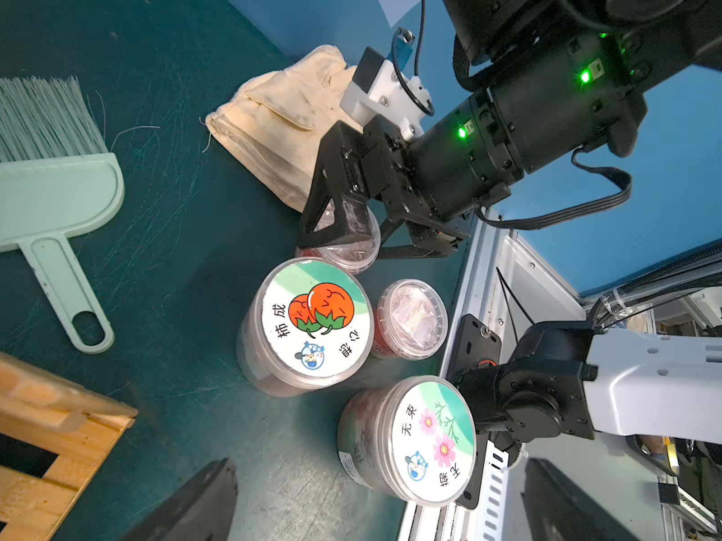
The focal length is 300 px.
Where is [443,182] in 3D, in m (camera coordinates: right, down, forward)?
(0.053, -0.051, 0.193)

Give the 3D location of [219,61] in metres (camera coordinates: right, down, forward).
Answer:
(-0.145, -0.202, 0.343)

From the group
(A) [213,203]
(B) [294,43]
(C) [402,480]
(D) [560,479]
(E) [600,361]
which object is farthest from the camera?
(B) [294,43]

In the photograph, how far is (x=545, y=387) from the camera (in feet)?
0.765

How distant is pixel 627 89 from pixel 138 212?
0.320m

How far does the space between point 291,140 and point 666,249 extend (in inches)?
22.55

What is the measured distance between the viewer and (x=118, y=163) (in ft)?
0.829

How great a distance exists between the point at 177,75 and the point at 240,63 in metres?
0.070

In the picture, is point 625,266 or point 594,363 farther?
point 625,266

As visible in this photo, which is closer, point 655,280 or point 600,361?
point 600,361

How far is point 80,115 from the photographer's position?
0.256 metres

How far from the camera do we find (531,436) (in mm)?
254

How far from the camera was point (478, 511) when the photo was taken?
0.975ft

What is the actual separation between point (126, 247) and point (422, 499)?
0.891ft

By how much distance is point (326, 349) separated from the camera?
19.5 cm

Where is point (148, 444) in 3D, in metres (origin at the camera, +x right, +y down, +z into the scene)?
(-0.140, 0.108, 0.203)

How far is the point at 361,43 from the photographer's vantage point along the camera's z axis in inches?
15.90

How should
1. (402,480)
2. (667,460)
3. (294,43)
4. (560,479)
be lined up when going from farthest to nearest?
(667,460) > (294,43) > (402,480) > (560,479)

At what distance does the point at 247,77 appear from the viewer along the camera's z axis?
1.155 feet

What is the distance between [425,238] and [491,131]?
6.7 cm

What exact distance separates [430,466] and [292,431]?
0.114 m

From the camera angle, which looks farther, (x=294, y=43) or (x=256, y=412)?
(x=294, y=43)

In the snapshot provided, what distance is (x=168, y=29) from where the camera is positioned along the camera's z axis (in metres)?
0.326
